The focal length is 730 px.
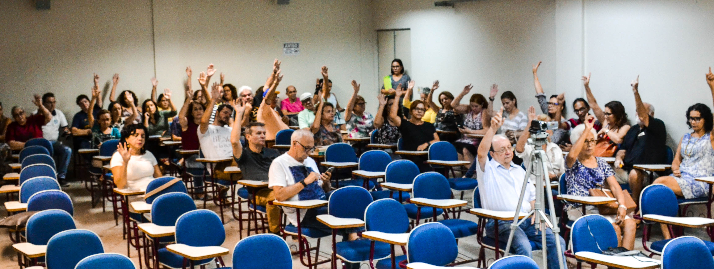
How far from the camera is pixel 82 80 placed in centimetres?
1113

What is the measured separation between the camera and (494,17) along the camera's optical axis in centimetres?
1024

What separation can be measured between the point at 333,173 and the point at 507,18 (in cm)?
366

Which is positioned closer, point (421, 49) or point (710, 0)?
point (710, 0)

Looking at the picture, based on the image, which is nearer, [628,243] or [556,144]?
[628,243]

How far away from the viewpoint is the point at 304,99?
10.5 m

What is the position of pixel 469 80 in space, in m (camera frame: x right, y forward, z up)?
(1.65, 10.80, 0.79)

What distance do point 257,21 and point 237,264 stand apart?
8448 millimetres

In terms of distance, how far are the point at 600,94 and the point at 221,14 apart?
6.28 metres

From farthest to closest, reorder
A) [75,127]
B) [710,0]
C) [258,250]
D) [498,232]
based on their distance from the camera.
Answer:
1. [75,127]
2. [710,0]
3. [498,232]
4. [258,250]

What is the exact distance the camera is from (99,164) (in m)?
8.56

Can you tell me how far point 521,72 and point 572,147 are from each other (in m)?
3.79

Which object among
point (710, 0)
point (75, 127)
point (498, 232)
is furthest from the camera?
point (75, 127)

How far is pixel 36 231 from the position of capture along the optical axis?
4.96 metres

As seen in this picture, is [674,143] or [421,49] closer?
[674,143]

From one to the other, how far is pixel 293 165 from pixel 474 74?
17.7 feet

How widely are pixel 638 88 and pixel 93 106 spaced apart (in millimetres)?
7375

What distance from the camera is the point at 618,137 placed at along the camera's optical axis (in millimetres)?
7862

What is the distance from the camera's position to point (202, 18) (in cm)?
1185

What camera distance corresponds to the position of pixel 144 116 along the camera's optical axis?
1067 centimetres

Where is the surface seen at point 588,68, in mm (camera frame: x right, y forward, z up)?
(2745, 8791, 787)

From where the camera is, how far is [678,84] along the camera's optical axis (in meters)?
7.73

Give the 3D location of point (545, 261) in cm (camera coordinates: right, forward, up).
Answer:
(113, 447, -76)
